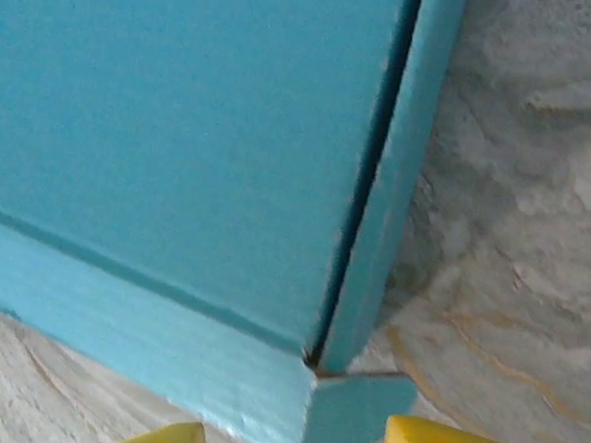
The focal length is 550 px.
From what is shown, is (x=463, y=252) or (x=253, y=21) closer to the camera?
(x=253, y=21)

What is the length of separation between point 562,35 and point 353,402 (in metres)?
0.09

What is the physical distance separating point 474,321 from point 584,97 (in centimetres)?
5.3

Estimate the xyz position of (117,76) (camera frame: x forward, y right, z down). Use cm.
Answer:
(11.0, -3.6, -2.9)

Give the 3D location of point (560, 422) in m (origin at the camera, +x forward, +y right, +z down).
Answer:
(0.119, 0.058, 0.044)

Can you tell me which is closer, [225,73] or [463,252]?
[225,73]

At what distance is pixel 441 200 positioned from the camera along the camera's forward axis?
12.5cm

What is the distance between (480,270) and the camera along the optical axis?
4.85 inches

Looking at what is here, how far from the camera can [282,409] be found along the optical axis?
10.9 centimetres

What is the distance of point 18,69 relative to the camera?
118mm

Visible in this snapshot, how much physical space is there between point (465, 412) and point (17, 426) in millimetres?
165

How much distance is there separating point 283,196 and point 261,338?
0.094 ft

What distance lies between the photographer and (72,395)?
18.6 cm

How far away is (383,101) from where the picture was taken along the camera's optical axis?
9.2 centimetres

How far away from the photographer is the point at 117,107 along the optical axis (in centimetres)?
11.0

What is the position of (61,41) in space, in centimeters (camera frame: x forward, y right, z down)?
(11.4, -4.9, -3.7)

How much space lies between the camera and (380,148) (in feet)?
0.31

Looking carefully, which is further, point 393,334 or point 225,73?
point 393,334

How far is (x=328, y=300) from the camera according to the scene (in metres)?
0.10

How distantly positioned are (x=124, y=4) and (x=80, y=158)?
3.2 cm
